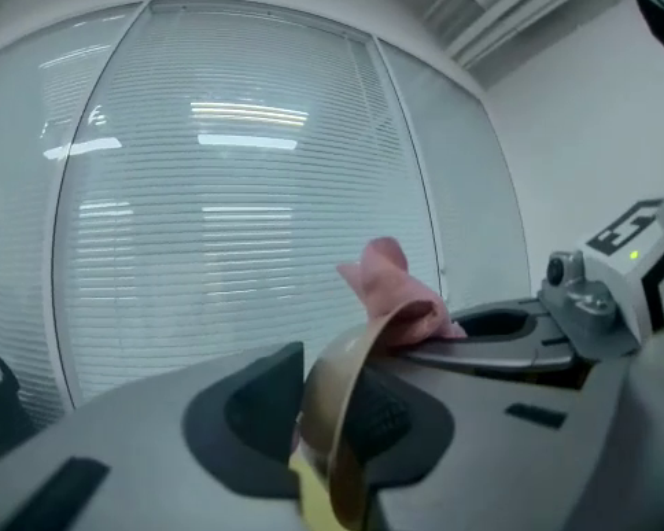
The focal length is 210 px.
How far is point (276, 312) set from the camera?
1.504ft

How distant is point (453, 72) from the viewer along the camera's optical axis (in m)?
1.04

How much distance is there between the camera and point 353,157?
58.2cm

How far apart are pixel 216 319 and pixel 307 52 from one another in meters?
0.95

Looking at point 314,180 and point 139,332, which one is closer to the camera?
point 139,332

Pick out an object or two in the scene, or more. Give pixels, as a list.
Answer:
- bowl (339, 423)

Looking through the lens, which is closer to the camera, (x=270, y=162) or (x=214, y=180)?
(x=214, y=180)

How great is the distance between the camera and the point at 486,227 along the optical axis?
0.90m

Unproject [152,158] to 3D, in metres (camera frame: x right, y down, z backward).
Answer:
(-0.412, -0.242, -0.338)

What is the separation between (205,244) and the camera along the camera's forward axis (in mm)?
396

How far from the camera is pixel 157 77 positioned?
32.1 cm

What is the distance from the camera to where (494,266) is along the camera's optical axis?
912 millimetres

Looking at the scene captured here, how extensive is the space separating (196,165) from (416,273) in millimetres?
691

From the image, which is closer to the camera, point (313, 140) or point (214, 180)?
point (214, 180)

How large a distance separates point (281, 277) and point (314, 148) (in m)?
0.37

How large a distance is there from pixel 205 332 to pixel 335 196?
1.520 feet

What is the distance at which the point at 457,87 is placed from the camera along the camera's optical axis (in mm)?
1032

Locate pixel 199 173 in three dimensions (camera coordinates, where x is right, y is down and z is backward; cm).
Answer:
(-30.4, -20.9, -39.1)
